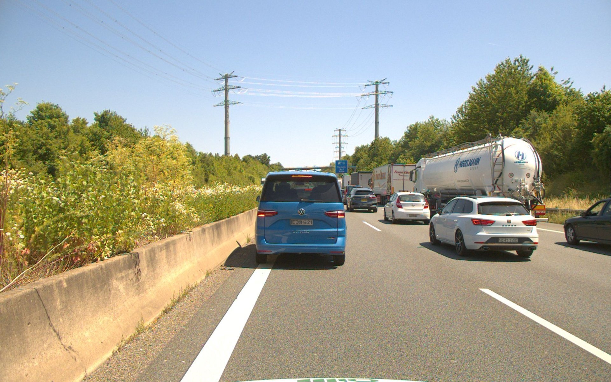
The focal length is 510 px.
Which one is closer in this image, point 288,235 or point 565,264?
point 288,235

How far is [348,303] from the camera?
23.1 ft

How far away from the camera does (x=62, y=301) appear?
13.2 ft

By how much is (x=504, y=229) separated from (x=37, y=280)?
10048mm

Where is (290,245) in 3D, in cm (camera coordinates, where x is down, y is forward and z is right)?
(106, 996, -40)

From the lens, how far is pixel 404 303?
23.1 feet

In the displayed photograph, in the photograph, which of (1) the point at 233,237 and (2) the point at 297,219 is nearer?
(2) the point at 297,219

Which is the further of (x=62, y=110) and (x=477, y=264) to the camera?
(x=62, y=110)

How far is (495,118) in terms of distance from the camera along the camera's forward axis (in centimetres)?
5562

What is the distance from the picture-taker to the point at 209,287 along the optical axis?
795cm

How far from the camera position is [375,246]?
14303 millimetres

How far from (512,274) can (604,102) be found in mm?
34472

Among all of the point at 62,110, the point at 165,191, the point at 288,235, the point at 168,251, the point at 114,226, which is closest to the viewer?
the point at 114,226

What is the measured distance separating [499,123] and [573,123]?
38.1ft

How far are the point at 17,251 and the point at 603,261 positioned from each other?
11778 millimetres

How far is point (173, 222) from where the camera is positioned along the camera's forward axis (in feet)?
26.8

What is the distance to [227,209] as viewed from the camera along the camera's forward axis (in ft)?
39.8

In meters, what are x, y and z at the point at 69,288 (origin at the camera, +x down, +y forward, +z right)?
(0.79, 4.24, -1.98)

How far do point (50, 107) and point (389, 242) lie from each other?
64.7 meters

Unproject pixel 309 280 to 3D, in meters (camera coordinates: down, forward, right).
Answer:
(1.52, 8.83, -0.01)

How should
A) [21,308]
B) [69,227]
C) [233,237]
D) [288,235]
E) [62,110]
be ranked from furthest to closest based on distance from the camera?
[62,110] > [233,237] > [288,235] > [69,227] > [21,308]

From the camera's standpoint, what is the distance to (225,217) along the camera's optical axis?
1226cm

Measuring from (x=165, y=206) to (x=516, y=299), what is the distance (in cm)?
546
